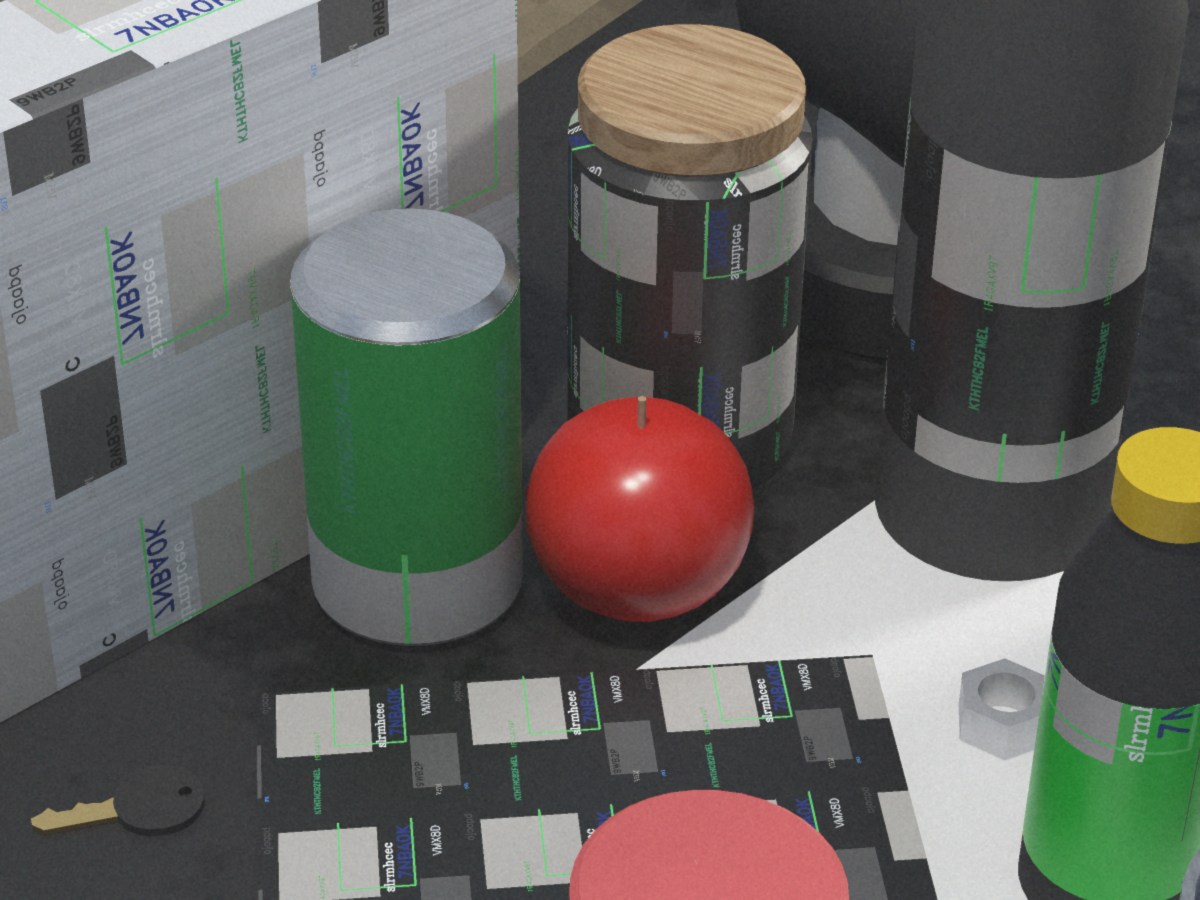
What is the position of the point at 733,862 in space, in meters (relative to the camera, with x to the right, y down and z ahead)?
(0.029, 0.090, 0.614)

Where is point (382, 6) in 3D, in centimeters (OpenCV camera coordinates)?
(-6.2, -12.7, 80.0)

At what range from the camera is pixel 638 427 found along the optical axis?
0.84 meters

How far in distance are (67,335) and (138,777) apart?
0.13m

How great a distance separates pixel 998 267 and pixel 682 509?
0.12 meters

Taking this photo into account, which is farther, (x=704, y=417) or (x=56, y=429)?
(x=704, y=417)

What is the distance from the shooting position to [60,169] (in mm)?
746

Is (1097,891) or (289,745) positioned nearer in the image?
(1097,891)

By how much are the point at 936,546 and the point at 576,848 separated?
0.581 feet

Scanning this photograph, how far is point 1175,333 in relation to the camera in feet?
3.25

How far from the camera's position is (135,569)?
0.84m

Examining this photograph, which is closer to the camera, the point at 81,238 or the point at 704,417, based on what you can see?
the point at 81,238

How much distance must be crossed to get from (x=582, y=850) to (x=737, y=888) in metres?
0.04

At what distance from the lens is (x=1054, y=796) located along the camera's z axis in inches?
29.36

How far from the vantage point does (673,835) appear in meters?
0.62

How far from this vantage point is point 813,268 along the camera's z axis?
96.5 centimetres

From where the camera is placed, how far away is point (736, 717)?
0.81 meters
